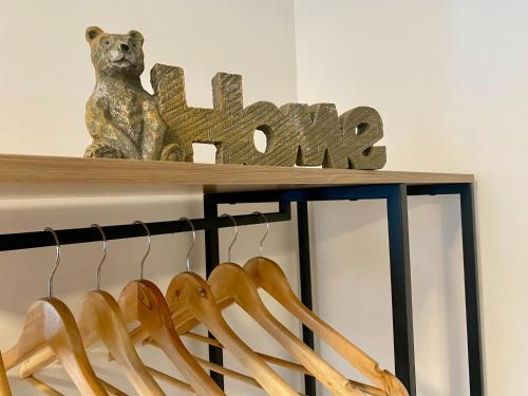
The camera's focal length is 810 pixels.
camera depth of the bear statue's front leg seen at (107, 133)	79 centimetres
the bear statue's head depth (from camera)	80 centimetres
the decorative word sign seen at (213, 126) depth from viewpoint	84 centimetres
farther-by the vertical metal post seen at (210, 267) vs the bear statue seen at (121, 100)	35 centimetres
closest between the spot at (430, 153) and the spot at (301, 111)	the spot at (301, 111)
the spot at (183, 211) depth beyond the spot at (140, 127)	37 centimetres
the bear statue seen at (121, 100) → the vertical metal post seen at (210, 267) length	41 centimetres
